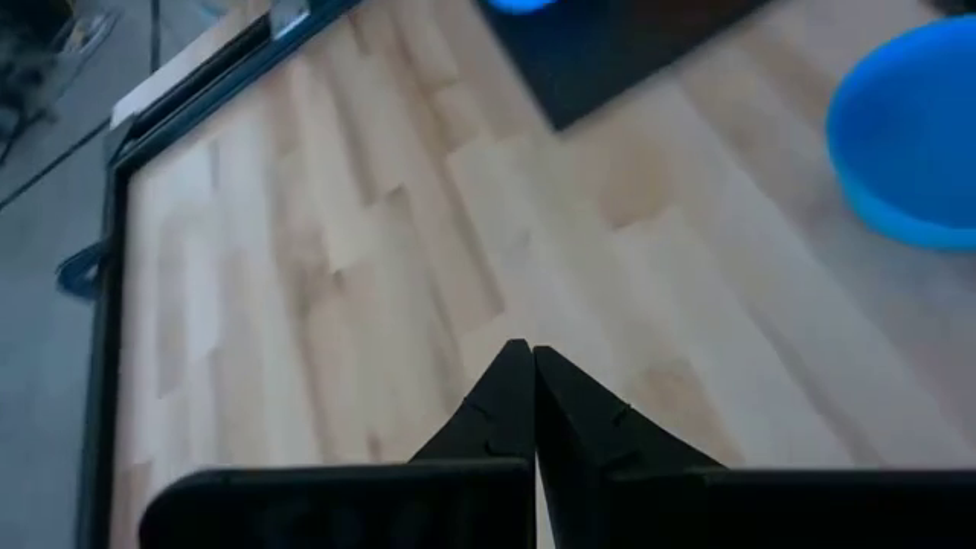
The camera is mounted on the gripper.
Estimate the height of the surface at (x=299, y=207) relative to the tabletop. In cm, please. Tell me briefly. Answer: Its height is 0.0cm.
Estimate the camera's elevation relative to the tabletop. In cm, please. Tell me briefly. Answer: It's 30.4cm up.
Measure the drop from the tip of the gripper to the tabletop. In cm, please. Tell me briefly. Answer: The tips are 20.0cm up.
